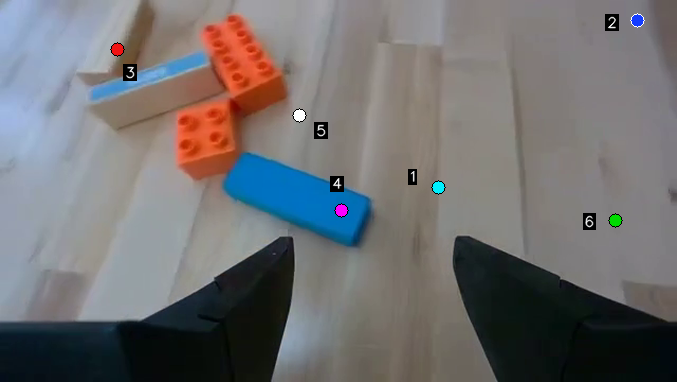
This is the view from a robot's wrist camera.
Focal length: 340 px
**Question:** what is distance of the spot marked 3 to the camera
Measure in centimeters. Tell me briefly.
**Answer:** 22.8 centimetres or so.

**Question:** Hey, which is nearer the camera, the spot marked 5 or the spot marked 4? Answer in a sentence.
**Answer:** The spot marked 4 is closer.

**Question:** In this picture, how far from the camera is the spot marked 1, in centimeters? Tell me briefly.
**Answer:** Approximately 18.7 centimetres.

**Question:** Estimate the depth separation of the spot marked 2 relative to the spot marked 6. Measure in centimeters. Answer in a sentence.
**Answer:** It's 5.3 centimetres farther away.

